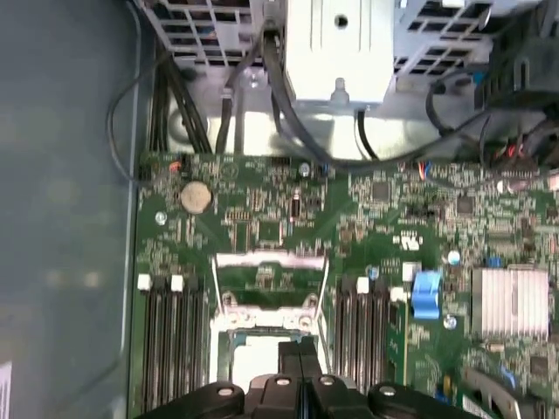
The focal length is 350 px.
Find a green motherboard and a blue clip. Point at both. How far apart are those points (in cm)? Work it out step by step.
Green motherboard: at (384, 219), depth ≈ 23.3 cm
Blue clip: at (425, 292), depth ≈ 22.7 cm
Gap in the image plane ≈ 5.5 cm
Depth gap = 23.3 − 22.7 = 0.6 cm
Total distance = √(gap in the image plane² + depth gap²) = √(5.5² + 0.6²) = 5.5 cm
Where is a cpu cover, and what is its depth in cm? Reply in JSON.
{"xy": [272, 257], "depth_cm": 22.4}
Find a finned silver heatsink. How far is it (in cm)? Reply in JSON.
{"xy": [511, 301], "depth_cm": 22.3}
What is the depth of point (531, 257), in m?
0.232
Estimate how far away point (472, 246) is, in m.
0.233
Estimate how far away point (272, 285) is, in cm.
22.9
